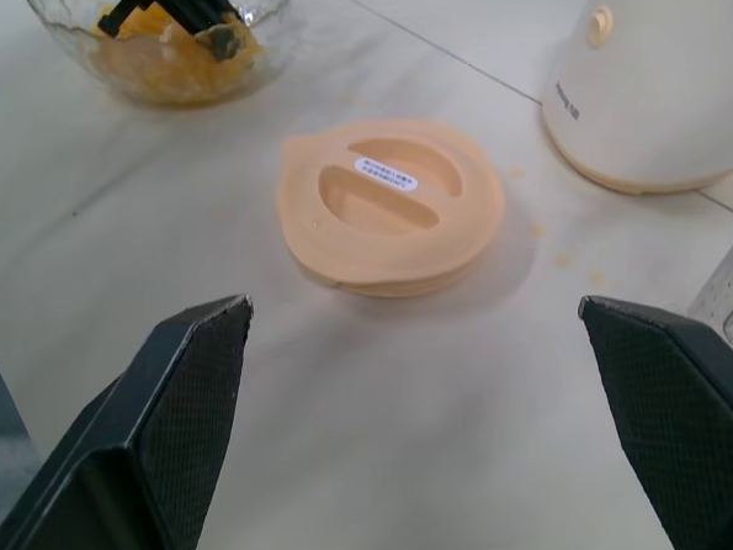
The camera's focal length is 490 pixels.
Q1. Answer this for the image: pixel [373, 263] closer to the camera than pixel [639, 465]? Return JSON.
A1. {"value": false}

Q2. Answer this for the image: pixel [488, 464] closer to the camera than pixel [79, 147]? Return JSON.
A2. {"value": true}

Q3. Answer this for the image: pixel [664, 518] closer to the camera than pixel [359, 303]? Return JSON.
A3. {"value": true}

